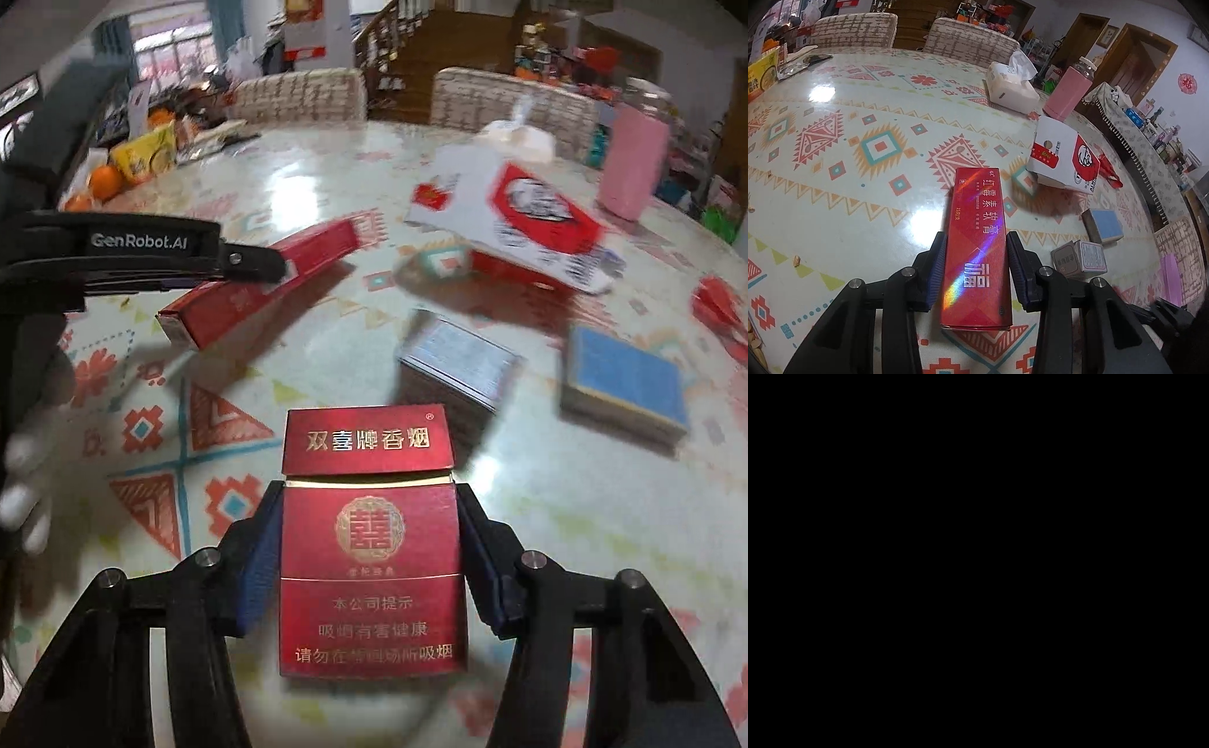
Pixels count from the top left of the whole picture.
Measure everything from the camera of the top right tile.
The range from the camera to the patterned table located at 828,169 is 140 millimetres.
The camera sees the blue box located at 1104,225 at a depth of 219 millimetres.
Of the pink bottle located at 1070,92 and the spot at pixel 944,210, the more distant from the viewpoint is the pink bottle located at 1070,92.
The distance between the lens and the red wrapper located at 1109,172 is 351 millimetres.
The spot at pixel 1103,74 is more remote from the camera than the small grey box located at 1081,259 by 1674 millimetres.
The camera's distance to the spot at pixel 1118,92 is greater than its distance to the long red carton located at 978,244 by 1091 millimetres.
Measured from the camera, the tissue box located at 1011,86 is 305 millimetres away.
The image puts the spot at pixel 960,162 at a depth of 210 millimetres.
